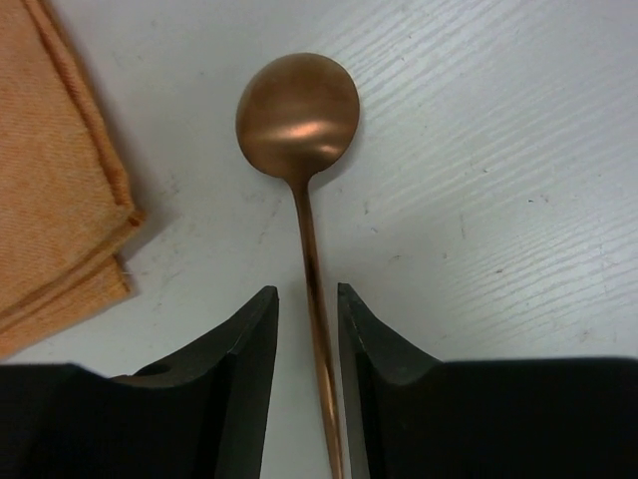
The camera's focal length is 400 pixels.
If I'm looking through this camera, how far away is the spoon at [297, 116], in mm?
Estimated at 140 mm.

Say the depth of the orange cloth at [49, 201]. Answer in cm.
17 cm or so.

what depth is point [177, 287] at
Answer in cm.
Maybe 18 cm.

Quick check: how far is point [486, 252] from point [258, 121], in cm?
Roughly 10 cm in a straight line.

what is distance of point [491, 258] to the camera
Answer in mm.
Maybe 154 mm.

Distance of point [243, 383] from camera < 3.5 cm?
nope

